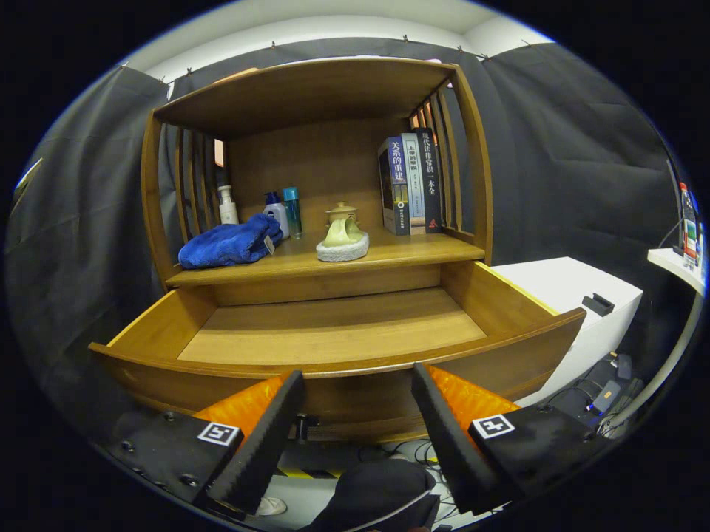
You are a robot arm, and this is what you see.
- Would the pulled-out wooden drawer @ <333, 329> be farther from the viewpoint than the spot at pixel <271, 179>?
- nope
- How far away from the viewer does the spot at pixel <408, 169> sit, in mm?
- approximately 474 mm
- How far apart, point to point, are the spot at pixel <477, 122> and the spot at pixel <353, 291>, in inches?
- approximately 17.0 in
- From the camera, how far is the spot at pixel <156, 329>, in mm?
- approximately 280 mm
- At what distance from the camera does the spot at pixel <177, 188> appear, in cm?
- approximately 38.4 cm
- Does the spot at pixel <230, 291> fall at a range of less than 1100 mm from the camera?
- yep
